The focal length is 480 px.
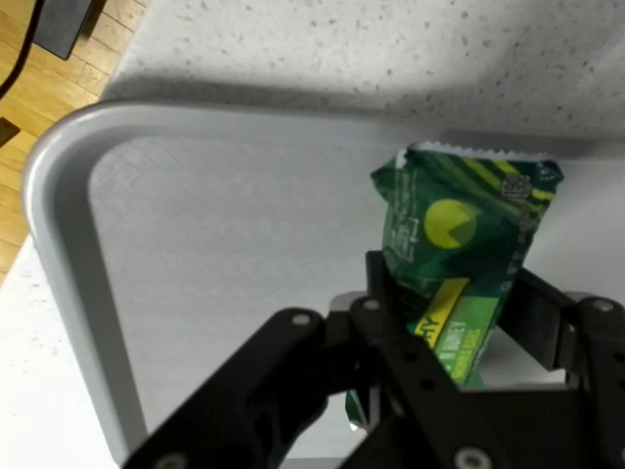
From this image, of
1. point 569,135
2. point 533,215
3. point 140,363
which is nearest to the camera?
point 533,215

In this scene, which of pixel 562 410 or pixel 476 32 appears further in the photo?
pixel 476 32

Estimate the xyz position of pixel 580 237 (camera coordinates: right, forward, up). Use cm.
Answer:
(13.6, 23.1, -0.1)

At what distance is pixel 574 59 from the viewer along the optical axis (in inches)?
7.14

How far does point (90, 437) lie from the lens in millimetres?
357

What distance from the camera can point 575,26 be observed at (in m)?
0.174

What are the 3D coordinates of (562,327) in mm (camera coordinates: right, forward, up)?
(61, 112, -23)

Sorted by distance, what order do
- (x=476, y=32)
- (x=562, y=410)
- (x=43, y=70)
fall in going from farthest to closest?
(x=43, y=70)
(x=476, y=32)
(x=562, y=410)

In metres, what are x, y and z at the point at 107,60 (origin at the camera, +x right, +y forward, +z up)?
(-0.465, 1.139, 0.399)

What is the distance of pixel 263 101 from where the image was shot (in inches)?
7.67

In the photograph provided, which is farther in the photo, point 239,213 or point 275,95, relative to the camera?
point 239,213

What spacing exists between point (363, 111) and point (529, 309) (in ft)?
0.346

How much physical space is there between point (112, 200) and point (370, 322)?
0.508 feet

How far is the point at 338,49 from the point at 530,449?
0.496 ft

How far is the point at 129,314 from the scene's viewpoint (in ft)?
0.897

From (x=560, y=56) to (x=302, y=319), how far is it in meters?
0.149

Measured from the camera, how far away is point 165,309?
0.272 meters

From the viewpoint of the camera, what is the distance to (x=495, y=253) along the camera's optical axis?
0.433ft

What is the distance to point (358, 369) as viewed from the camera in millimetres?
121

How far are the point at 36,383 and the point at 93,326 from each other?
3.17 inches

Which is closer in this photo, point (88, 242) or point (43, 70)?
point (88, 242)

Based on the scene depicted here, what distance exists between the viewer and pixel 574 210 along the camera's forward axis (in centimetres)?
22.2

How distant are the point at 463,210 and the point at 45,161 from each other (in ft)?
0.533
